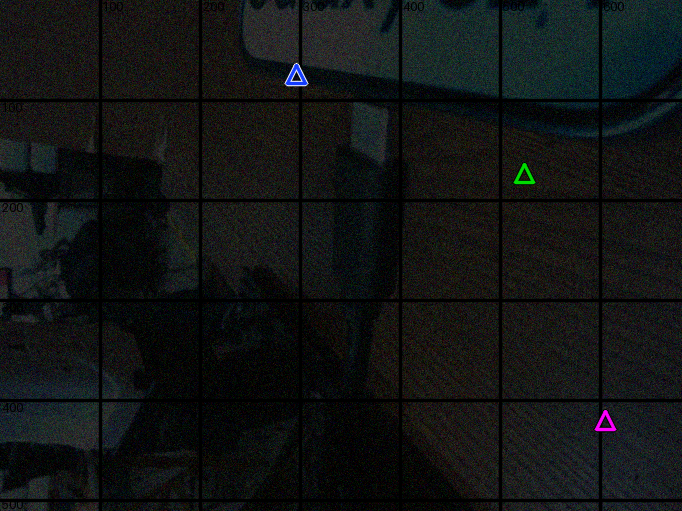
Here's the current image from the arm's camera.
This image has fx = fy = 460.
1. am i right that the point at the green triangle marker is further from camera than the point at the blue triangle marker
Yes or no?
yes
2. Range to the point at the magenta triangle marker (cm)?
21.7
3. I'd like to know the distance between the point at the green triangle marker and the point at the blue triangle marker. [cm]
21.4
